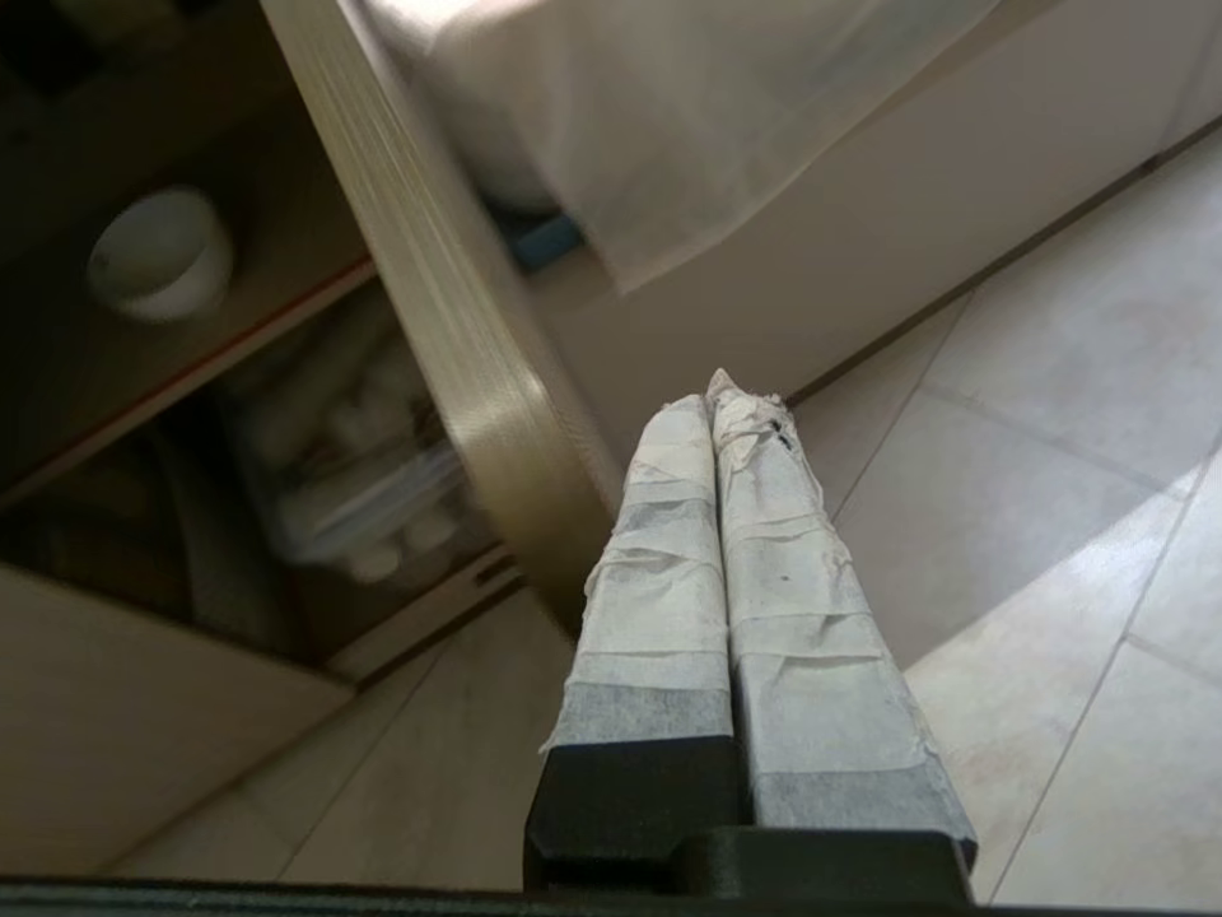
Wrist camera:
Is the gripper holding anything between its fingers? No, its fingers are closed together with nothing visible between them.
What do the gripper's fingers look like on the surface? They are wrapped in pale, wrinkled tape with frayed edges near the tips.
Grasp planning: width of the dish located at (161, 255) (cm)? 12.0 cm
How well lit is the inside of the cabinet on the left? Dim and shadowy
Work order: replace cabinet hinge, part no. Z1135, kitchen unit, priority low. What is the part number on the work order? Z1135
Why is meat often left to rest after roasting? So it keeps its juices when cut
